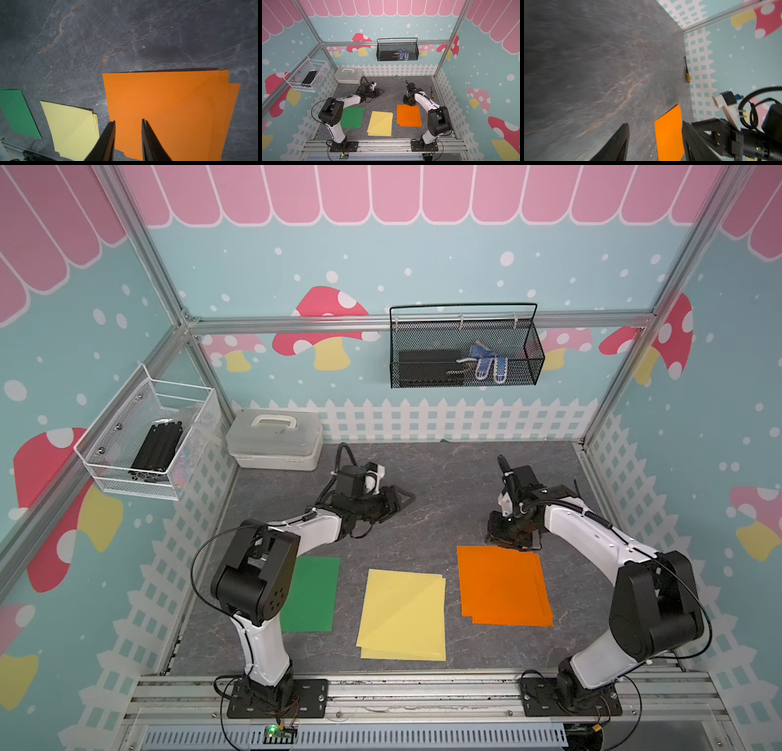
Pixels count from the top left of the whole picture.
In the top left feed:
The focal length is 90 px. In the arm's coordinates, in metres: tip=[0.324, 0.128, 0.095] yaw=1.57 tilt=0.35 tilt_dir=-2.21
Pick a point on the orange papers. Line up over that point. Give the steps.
Orange papers: at (174, 108)
Spot straight below the gripper: (139, 94)
Error right in the picture ≈ 0.063 m
Error up in the picture ≈ -0.018 m
Picture right, in the arm's axes = (cos(yaw), sin(yaw)) = (cos(1.57), sin(1.57)) = (0.001, 1.000)
Picture up, in the arm's axes = (-sin(yaw), cos(yaw)) = (-1.000, 0.001)
Move = error right * picture right + error up * picture up = 0.063 * (0.001, 1.000) + (-0.018) * (-1.000, 0.001) = (0.018, 0.063) m
Goal = tip + move = (0.324, 0.128) + (0.018, 0.063) = (0.342, 0.191) m
Length of the move = sqrt(0.018^2 + 0.063^2) = 0.066 m
Lined up before the move (within 0.02 m)? 0.066 >= 0.02, so no
